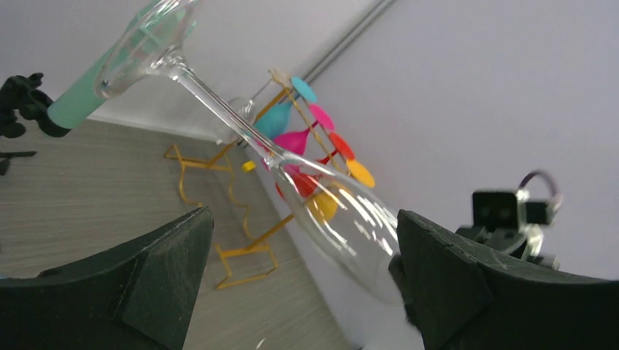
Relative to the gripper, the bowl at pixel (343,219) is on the right.
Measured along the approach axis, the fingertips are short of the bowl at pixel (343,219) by 0.021m.
